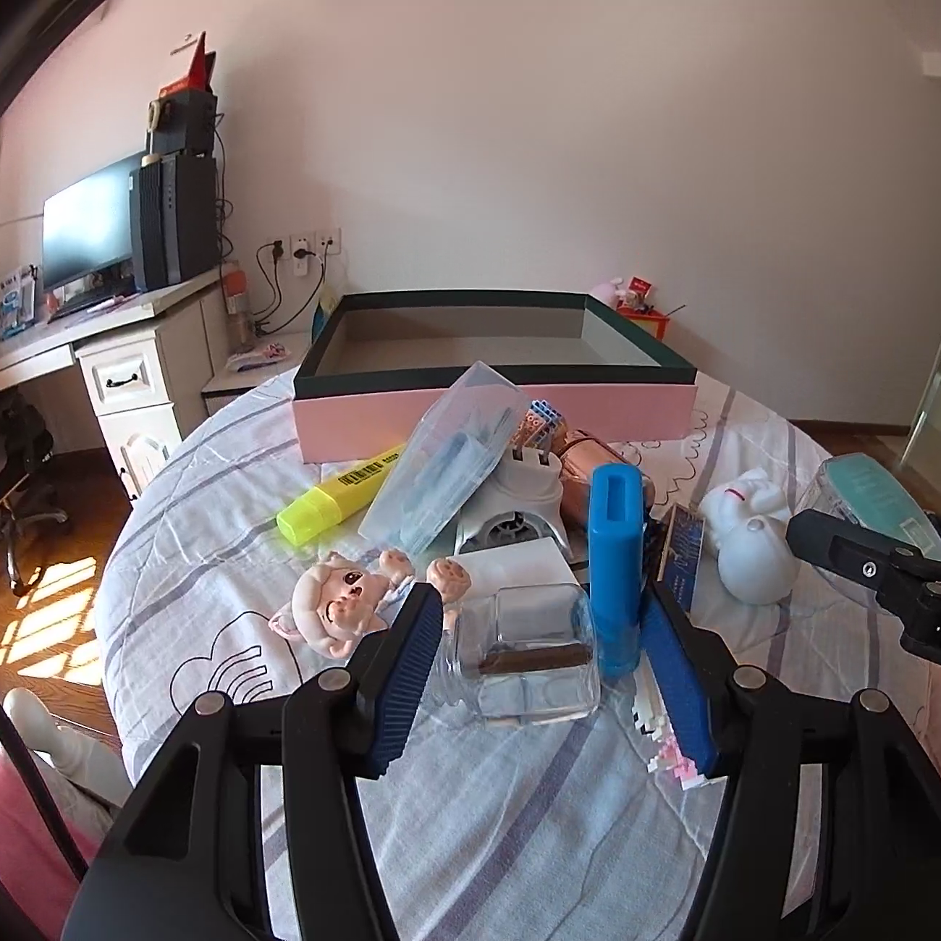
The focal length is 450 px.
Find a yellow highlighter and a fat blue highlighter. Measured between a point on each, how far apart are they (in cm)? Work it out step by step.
Yellow highlighter: at (343, 494), depth ≈ 22.4 cm
Fat blue highlighter: at (617, 517), depth ≈ 10.5 cm
Difference in the image plane ≈ 12.3 cm
Depth difference = 22.4 - 10.5 = 11.9 cm
Total distance = √(difference in the image plane² + depth difference²) = √(12.3² + 11.9²) = 17.1 cm
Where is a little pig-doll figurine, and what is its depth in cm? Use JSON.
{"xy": [331, 612], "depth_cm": 14.2}
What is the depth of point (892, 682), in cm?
15.3
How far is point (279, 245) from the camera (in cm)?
110.6
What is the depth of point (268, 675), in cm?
14.1
